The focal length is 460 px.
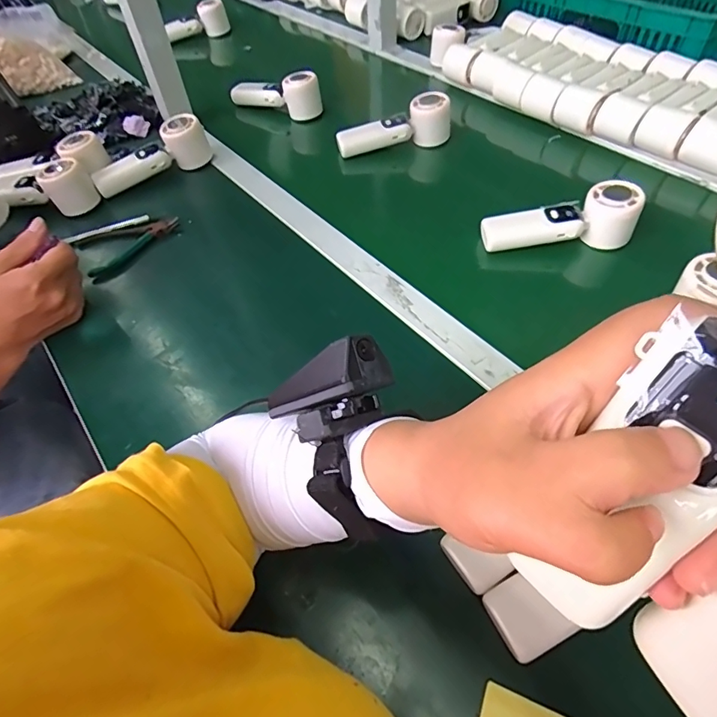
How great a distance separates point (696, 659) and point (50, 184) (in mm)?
738

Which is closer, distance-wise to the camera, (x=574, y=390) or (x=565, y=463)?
(x=565, y=463)

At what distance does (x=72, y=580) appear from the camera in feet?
0.590

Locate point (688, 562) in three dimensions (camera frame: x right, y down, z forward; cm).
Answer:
(9.7, 6.0, 13.7)

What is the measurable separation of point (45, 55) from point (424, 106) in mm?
702

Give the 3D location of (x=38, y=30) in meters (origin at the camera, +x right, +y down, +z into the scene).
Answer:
(-0.624, -0.639, 0.905)

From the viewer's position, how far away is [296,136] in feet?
2.620

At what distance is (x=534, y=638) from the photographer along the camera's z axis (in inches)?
11.14

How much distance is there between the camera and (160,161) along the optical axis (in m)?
0.645

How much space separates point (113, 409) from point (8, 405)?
0.371m

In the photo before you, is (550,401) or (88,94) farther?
(88,94)

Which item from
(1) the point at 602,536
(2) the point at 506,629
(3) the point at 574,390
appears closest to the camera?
(1) the point at 602,536

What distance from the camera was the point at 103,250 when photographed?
596 millimetres

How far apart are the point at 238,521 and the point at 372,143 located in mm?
579

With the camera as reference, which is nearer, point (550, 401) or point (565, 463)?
point (565, 463)

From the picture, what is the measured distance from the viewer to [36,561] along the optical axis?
17.7 centimetres

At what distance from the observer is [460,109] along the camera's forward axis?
798 millimetres

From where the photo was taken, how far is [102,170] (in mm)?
632

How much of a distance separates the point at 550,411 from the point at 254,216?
66.5 cm

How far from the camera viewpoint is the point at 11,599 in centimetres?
16.4

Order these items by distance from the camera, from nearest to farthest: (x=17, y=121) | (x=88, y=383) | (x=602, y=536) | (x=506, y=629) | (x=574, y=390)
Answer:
(x=602, y=536) → (x=574, y=390) → (x=506, y=629) → (x=88, y=383) → (x=17, y=121)

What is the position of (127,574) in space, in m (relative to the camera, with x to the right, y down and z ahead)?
(-0.098, 0.092, 0.197)

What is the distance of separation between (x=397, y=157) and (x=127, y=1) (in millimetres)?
412
